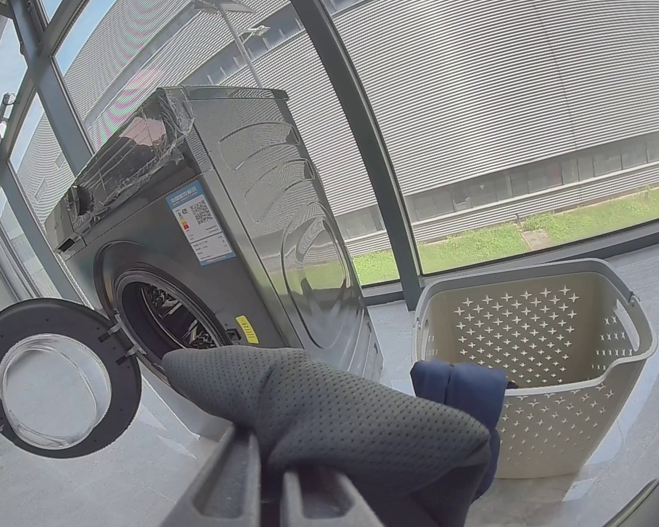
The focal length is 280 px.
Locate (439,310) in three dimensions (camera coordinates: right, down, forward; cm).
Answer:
(23.2, 9.7, 58.7)

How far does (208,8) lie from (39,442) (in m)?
1.52

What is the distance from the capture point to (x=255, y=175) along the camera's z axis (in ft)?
1.34

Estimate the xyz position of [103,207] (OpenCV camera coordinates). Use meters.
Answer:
(-0.365, -0.095, 0.362)

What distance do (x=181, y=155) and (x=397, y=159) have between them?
0.85 meters

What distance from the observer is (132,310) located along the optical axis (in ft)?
1.85

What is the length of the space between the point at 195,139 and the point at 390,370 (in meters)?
0.83

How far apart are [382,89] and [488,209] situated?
0.57 m

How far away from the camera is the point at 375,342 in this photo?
0.82m

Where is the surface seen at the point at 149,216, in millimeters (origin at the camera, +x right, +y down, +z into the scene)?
(-262, -72, 355)

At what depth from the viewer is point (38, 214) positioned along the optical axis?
68.00 inches

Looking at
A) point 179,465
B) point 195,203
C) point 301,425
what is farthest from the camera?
point 179,465

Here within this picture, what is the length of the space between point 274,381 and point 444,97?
3.438 ft

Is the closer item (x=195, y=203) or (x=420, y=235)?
(x=195, y=203)

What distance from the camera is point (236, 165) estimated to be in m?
0.37

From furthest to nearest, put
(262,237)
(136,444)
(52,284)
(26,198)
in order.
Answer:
(52,284), (26,198), (136,444), (262,237)

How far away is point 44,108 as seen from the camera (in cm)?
97.2

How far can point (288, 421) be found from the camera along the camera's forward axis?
0.235ft

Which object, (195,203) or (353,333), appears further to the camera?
(353,333)

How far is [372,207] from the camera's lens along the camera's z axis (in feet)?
3.46

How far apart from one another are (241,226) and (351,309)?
1.318 ft

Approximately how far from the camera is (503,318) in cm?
56.9

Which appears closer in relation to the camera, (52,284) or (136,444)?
(136,444)
